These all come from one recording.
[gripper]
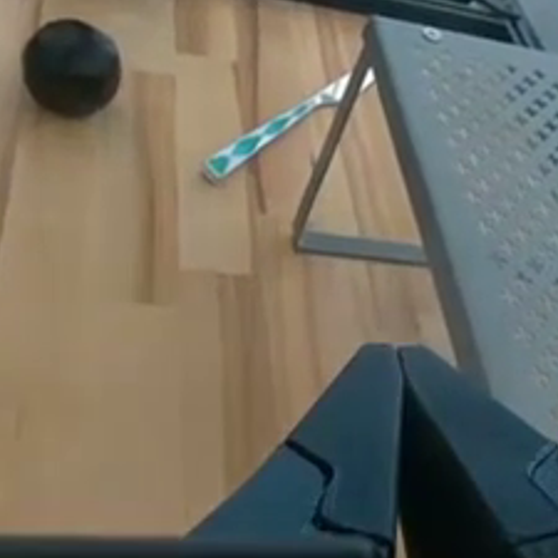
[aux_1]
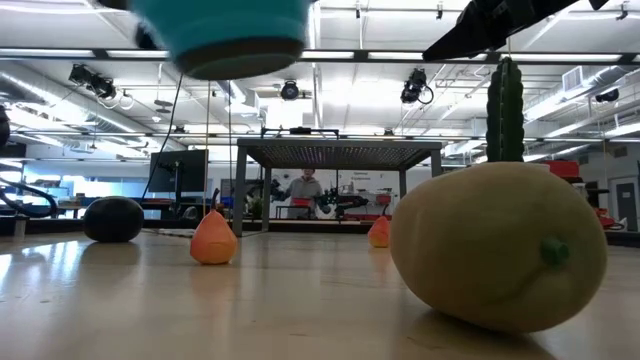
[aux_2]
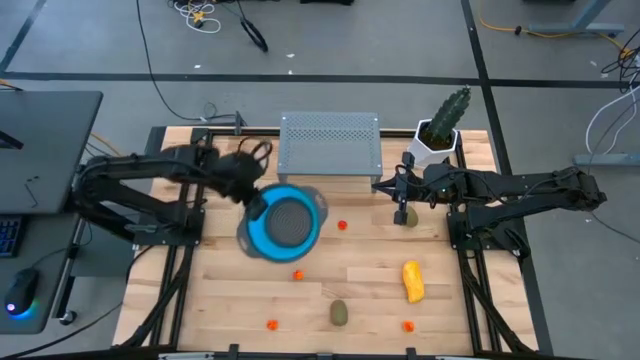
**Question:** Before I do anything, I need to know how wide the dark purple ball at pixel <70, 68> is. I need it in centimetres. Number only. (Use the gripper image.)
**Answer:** 5.7

